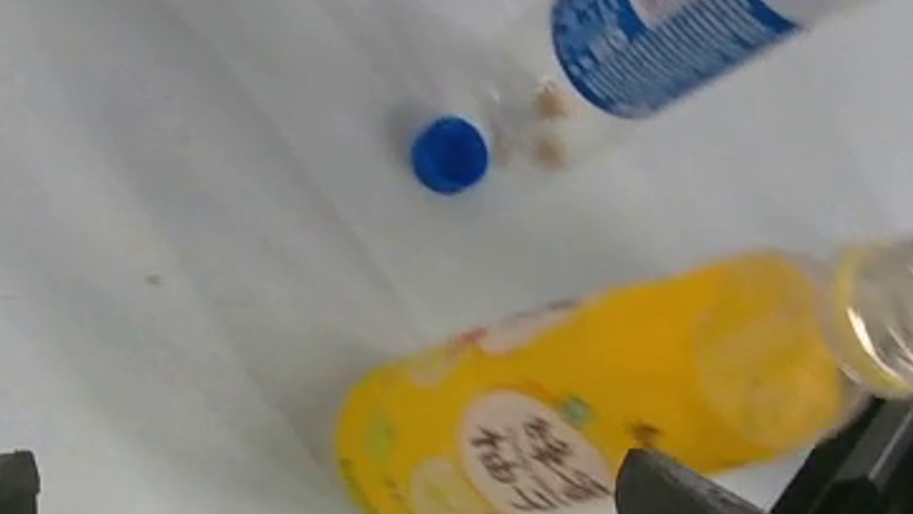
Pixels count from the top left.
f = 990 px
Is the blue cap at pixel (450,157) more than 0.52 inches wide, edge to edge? yes
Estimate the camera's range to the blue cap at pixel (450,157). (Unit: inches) Approximately 15.8 inches.
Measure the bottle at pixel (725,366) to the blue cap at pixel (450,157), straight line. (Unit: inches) 8.2 inches or so.
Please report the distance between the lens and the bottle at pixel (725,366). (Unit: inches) The depth is 8.5 inches.
